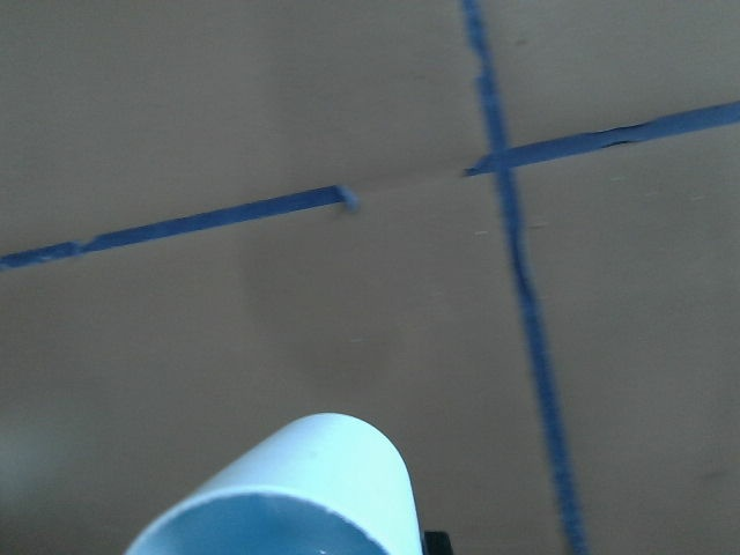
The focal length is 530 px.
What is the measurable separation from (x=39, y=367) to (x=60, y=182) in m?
0.124

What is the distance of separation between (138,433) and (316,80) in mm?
243

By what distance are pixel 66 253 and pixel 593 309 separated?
0.322 m

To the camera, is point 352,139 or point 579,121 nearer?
point 579,121

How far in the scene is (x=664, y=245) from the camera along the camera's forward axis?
26.3 centimetres

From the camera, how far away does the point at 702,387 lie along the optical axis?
0.261m

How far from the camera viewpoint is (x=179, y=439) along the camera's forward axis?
0.332m

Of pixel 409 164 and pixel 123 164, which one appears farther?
pixel 123 164

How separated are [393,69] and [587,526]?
26.2cm

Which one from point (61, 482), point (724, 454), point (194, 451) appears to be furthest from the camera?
point (61, 482)

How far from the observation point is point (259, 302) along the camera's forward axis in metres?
0.316

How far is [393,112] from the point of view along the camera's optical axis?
293mm

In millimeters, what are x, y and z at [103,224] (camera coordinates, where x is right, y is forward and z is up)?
(-171, 340, 32)

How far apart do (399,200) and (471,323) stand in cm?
7.7

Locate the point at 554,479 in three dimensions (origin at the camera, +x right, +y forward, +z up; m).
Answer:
(0.095, 0.278, -0.106)

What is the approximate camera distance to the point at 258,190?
31.4 cm

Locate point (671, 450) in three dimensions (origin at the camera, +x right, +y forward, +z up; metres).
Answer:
(0.148, 0.264, -0.086)

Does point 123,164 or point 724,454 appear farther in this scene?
point 123,164

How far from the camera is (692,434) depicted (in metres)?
0.262

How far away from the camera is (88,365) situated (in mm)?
347

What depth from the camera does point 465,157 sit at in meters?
0.284

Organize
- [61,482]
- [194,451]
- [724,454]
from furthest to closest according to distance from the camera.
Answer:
[61,482], [194,451], [724,454]

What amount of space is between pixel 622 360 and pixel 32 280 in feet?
1.195
